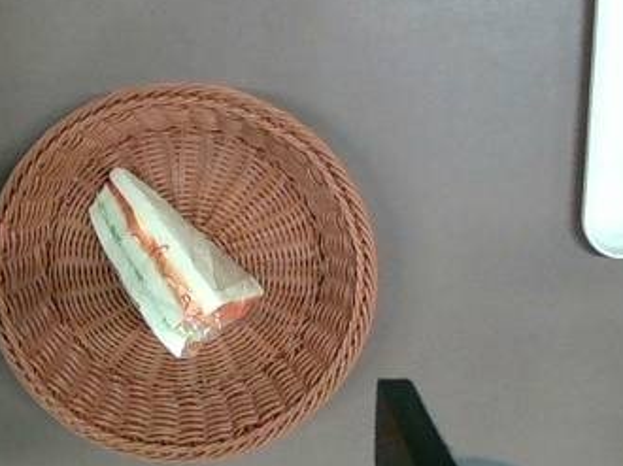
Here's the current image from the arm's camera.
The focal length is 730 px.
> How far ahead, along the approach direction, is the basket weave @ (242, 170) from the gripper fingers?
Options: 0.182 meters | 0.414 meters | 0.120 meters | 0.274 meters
0.414 meters
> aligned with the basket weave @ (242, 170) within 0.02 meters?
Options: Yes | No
No
